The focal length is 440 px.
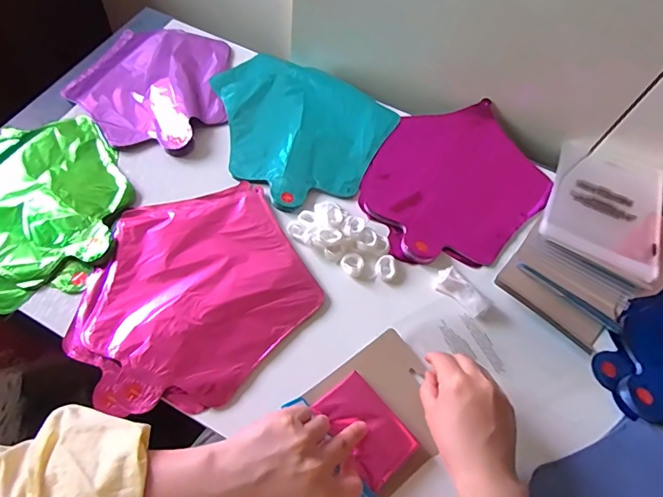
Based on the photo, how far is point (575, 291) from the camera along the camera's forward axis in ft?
1.726

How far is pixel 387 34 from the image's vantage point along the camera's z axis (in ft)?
2.072

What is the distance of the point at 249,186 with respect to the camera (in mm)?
543

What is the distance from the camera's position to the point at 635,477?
1.420 feet

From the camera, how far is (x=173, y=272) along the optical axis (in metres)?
0.474

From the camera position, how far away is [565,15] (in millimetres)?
602

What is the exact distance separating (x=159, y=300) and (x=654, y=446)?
0.507 meters

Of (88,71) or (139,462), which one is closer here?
(139,462)

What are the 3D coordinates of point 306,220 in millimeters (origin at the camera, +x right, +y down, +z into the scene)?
(-31, -33, 527)

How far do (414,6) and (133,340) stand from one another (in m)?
0.555

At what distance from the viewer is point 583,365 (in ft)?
1.577

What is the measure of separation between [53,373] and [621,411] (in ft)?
3.183

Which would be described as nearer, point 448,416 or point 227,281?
point 448,416

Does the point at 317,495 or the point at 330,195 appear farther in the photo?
the point at 330,195

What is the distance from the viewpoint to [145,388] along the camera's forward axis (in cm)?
40.7

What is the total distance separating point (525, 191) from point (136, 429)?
1.684ft

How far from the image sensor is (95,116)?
0.582 m

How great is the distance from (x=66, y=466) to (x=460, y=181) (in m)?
0.505

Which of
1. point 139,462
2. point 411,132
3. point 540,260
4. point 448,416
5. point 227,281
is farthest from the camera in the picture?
point 411,132

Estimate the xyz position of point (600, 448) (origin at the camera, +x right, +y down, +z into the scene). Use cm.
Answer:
(25.2, 18.9, 44.2)

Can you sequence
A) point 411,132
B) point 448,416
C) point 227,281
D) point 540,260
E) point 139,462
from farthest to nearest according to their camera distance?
point 411,132
point 540,260
point 227,281
point 448,416
point 139,462

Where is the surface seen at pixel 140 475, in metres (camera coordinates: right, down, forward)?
(-0.143, 0.169, 0.314)

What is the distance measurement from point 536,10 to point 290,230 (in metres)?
0.440
